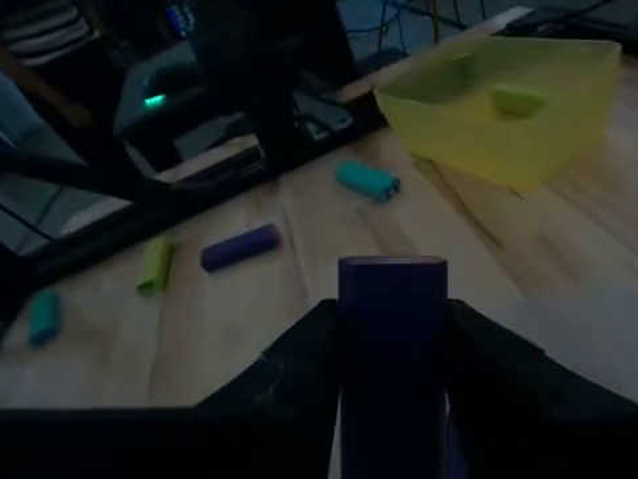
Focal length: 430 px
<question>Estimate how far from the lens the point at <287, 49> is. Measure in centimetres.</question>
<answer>Approx. 72.9 centimeters.</answer>
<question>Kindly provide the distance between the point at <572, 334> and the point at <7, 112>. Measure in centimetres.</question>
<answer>Approx. 612.4 centimeters.</answer>
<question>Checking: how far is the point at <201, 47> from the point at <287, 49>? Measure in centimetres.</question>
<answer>Approx. 33.8 centimeters.</answer>
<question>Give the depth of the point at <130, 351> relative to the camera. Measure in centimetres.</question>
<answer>Approx. 37.7 centimeters.</answer>
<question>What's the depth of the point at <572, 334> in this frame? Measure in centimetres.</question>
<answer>Approx. 23.0 centimeters.</answer>
